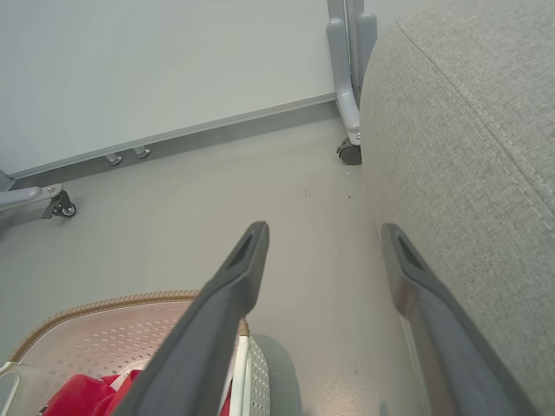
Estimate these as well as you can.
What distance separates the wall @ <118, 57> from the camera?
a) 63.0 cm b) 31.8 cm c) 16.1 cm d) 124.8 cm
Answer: a) 63.0 cm
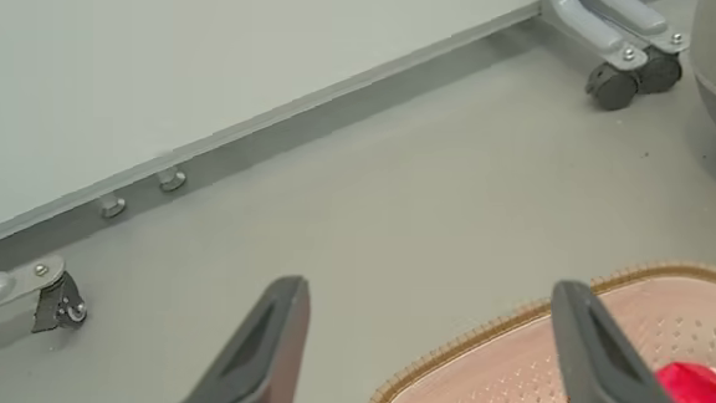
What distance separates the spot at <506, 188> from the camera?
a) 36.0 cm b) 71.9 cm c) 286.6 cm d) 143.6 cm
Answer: b) 71.9 cm
